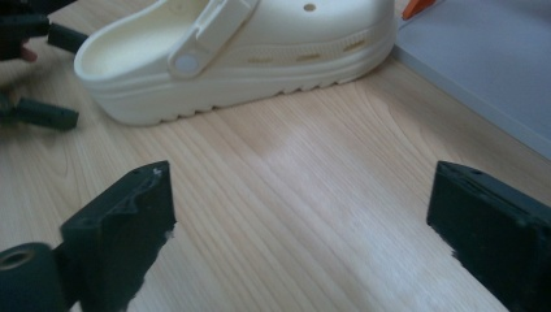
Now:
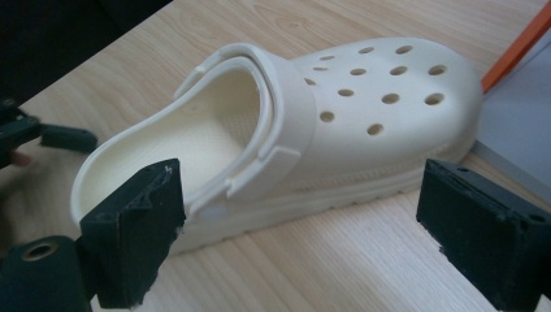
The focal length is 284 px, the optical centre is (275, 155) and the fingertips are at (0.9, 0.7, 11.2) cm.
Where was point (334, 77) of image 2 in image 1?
out of view
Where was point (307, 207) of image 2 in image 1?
[261, 85]
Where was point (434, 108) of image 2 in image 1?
out of view
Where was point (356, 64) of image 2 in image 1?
out of view
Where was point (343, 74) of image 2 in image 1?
out of view
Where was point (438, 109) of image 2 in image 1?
out of view
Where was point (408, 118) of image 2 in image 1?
[335, 3]
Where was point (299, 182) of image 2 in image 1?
[251, 48]
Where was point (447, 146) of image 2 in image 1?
[366, 32]
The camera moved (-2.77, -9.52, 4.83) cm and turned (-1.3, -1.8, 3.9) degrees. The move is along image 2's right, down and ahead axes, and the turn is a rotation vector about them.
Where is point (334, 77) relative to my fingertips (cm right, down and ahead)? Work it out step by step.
Match in image 1: out of view, so can't triangulate
Estimated depth ~ 15.9 cm
Right of the camera = (x - centre x) * depth / focal length = (334 - 275) * 15.9 / 284 = 3.3 cm
Down from the camera = (y - centre y) * depth / focal length = (77 - 155) * 15.9 / 284 = -4.4 cm
Offset = (right, down, depth) - fingertips = (3.3, -4.4, 15.9) - (0.9, 0.7, 11.2) = (2.4, -5.1, 4.7) cm
If I closed now, would that point be between the fingertips? no
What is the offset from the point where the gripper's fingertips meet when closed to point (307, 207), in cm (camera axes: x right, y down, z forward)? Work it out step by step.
Match in image 1: (261, 85)
Lens distortion: small
Without the rotation = (261, 85) rotated by (1.3, 1.8, -3.9) degrees = (265, 79)
Parallax in y = 79 - 207 = -128 px
Pixels from centre = 79 - 155 = -76 px
Depth = (focal length * move down - pixels from centre * move ahead) / parallax = (284 * (-9.52) - (-76) * 4.83) / (-128) = (-2703.68 - (-367.08)) / (-128) = -2336.6 / (-128) = 18.3 cm
Right of the camera = (x - centre x) * depth / focal length = (307 - 275) * 18.3 / 284 = 2.1 cm
Down from the camera = (y - centre y) * depth / focal length = (207 - 155) * 18.3 / 284 = 3.4 cm
Offset = (right, down, depth) - fingertips = (2.1, 3.4, 18.3) - (0.9, 0.7, 11.2) = (1.2, 2.7, 7.1) cm
If I closed now, would that point be between the fingertips? no
